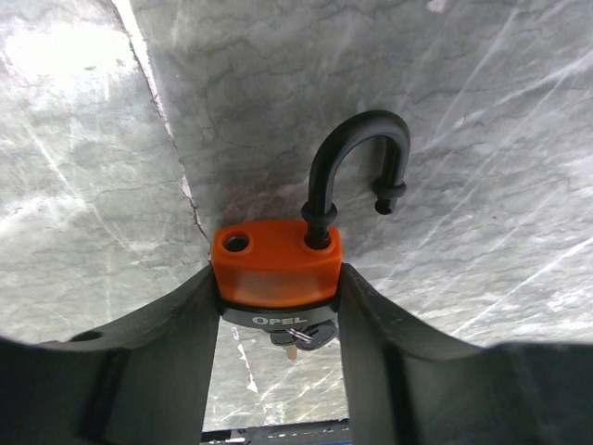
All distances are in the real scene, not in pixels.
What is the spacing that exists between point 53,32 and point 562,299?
9.82 inches

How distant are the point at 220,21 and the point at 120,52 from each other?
24mm

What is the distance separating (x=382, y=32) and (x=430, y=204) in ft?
0.22

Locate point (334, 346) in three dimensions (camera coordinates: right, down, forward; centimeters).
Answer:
(2.3, 7.4, 22.0)

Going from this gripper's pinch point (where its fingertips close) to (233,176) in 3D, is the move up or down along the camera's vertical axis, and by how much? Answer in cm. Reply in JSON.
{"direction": "up", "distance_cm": 3.3}

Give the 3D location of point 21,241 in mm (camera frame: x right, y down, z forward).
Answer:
(-98, 6, 128)

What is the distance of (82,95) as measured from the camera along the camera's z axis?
9.0 centimetres

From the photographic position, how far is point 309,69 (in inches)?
3.56

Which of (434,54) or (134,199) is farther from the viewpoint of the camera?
(134,199)

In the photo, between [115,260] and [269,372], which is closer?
[115,260]

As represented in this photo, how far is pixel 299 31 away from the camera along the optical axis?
8.3cm

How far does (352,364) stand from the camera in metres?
0.10

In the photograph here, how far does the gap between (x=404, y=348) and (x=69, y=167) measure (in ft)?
0.34

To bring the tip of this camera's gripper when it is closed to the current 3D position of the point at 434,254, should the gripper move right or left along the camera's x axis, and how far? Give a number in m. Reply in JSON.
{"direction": "right", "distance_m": 0.066}

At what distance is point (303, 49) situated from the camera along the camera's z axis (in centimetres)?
8.6

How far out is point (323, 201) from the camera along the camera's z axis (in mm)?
101

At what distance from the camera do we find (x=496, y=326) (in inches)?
8.62

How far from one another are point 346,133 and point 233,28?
0.04 metres

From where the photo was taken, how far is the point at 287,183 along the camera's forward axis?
118mm

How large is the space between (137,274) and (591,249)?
0.20 meters

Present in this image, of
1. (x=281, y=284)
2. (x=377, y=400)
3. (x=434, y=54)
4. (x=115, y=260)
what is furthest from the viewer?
(x=115, y=260)

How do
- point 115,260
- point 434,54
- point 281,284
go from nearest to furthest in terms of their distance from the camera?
1. point 434,54
2. point 281,284
3. point 115,260

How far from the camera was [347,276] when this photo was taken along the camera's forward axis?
0.12m

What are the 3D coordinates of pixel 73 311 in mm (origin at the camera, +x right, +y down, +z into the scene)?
(-102, 40, 165)

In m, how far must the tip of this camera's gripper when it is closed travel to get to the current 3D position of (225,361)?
0.11

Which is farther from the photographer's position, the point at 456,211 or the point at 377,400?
the point at 456,211

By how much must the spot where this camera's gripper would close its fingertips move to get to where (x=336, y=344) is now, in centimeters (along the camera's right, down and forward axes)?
(3.1, 5.4, 6.8)
